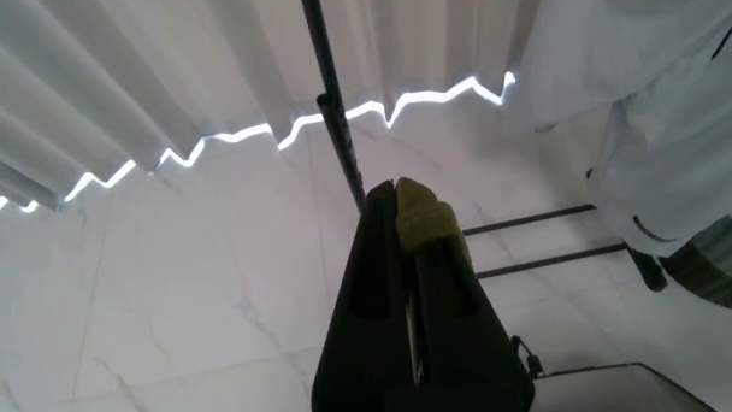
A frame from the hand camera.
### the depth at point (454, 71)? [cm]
144.0 cm

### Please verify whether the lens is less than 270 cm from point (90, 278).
Yes

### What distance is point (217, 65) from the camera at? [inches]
48.3 in

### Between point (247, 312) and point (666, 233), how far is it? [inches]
43.4 in

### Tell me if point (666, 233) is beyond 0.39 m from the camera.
Yes

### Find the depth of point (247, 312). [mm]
1209 mm

